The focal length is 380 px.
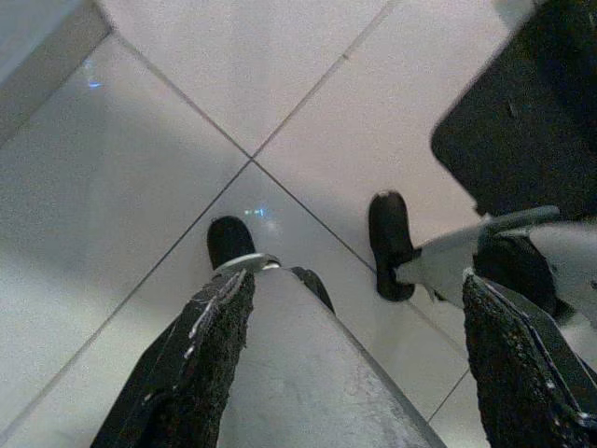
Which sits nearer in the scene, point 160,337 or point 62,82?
point 160,337

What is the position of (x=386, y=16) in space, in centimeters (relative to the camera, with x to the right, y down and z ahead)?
(14.0, -35.4, 64.7)

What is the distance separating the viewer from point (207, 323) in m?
0.085

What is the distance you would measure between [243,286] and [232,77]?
562mm

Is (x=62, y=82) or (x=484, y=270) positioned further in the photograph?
(x=62, y=82)

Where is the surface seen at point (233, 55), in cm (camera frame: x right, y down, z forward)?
(-11.4, -26.7, 60.2)

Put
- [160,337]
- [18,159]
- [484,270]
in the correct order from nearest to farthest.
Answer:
[160,337] < [484,270] < [18,159]

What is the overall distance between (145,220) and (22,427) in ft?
1.156

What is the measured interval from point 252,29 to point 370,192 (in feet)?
1.084

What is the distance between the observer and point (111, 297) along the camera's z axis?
0.579m

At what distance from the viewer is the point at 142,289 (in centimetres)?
58.6

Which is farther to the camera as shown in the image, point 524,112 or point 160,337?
point 524,112

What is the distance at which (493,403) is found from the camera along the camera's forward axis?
90 mm

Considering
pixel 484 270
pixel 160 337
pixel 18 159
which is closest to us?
pixel 160 337

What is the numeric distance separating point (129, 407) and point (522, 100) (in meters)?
0.780

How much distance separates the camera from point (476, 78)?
0.667 m

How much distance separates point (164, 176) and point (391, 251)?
38.5 cm

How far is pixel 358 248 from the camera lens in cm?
65.4

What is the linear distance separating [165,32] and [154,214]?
28.1 centimetres

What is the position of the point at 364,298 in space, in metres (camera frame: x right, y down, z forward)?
(0.103, 0.131, 0.660)

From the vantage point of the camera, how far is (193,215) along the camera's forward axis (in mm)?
599

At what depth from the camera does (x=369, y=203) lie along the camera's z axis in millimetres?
655

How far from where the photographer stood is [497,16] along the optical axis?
679 millimetres
